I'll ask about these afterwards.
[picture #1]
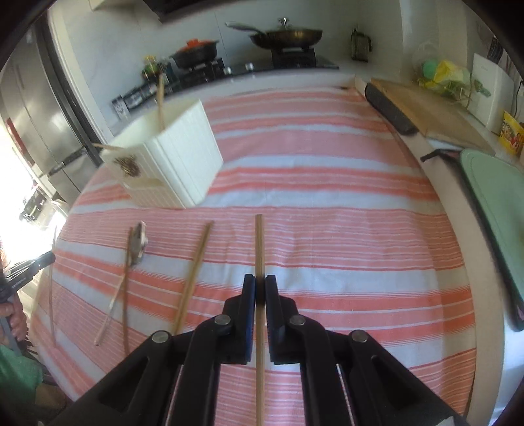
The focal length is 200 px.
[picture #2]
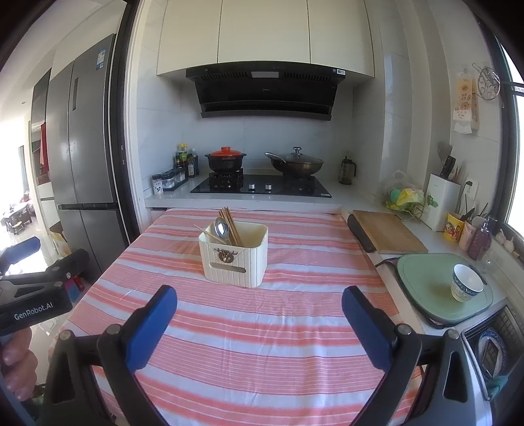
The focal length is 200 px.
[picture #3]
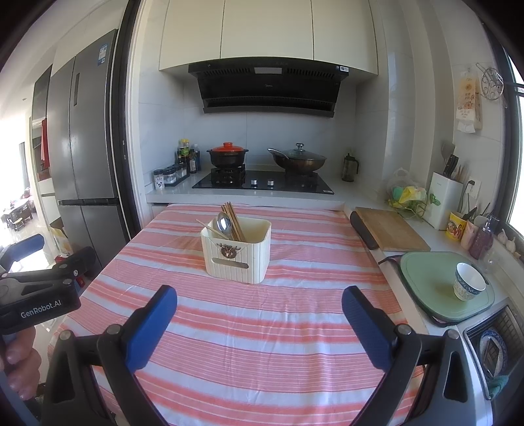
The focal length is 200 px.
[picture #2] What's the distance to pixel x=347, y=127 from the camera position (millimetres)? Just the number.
1230
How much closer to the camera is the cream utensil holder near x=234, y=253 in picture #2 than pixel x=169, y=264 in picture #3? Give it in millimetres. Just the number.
87
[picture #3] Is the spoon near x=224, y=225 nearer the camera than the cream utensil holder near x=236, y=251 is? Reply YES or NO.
NO
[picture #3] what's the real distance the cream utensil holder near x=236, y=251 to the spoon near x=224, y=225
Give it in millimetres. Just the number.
103
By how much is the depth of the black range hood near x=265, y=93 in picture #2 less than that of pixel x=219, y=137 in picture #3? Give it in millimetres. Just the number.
292
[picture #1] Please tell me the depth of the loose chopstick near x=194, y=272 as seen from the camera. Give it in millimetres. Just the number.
225
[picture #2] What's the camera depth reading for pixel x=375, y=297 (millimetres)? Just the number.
450
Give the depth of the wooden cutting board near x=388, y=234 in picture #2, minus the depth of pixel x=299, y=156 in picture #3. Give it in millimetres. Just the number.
-419
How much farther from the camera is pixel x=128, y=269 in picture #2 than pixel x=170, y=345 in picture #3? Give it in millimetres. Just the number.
211
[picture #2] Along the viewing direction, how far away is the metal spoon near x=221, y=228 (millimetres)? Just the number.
538
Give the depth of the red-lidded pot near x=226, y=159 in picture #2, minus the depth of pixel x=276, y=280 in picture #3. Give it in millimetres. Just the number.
580
